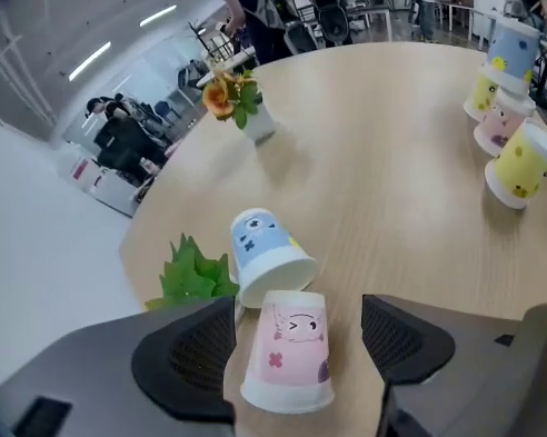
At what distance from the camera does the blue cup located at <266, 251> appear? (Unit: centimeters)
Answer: 13.6 cm
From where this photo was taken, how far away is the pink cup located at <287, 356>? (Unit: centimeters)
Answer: 9.8 cm
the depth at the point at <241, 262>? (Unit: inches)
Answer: 5.5 in
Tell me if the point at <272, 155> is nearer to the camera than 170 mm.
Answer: No
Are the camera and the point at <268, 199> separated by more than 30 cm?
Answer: No
